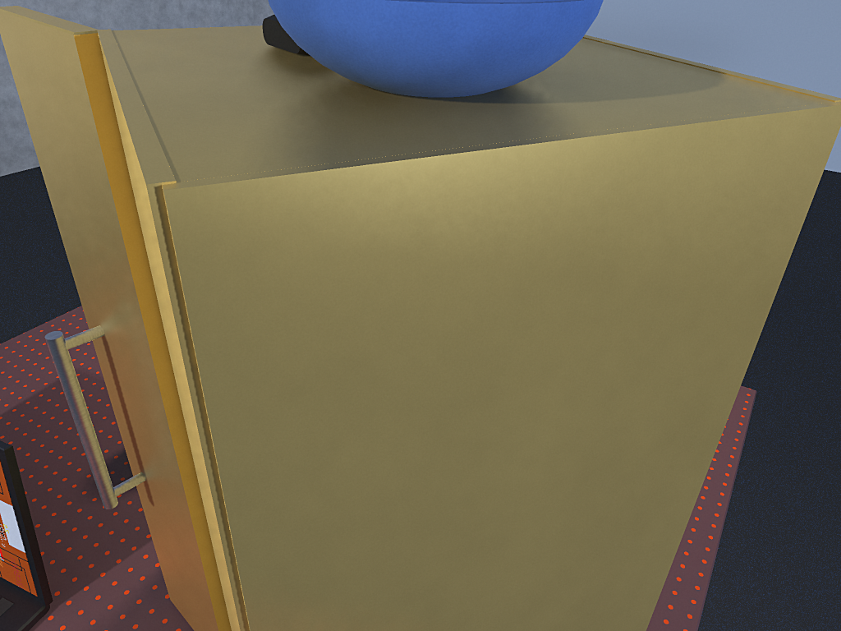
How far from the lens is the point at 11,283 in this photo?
254.8 centimetres

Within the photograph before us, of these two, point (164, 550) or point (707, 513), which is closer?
point (164, 550)

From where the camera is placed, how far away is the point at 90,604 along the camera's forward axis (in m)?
0.651

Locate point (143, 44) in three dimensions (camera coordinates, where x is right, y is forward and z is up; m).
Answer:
(-0.120, 0.273, 0.117)

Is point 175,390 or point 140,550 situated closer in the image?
point 175,390

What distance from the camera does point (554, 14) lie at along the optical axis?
17.7 cm

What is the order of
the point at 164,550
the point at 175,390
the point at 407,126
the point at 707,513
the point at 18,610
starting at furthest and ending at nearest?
the point at 707,513 → the point at 18,610 → the point at 164,550 → the point at 175,390 → the point at 407,126

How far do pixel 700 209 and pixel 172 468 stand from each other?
0.395 m

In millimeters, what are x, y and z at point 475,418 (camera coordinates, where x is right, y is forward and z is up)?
(19, 216, -35)

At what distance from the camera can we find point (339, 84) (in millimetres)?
221

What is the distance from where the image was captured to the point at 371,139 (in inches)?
6.62

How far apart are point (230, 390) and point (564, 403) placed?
0.125 metres

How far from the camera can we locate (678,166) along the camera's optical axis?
7.80 inches

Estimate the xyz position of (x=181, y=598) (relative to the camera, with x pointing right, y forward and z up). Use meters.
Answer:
(-0.231, 0.610, -0.274)

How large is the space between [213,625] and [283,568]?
0.417m

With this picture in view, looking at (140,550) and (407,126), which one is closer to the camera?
(407,126)

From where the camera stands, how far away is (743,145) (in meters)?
0.207

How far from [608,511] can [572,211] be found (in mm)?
166

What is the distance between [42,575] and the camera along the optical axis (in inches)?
24.49

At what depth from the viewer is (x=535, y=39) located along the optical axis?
7.12 inches

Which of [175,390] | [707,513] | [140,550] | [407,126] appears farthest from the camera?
[707,513]

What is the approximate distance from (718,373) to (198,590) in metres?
0.474

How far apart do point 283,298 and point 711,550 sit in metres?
0.736
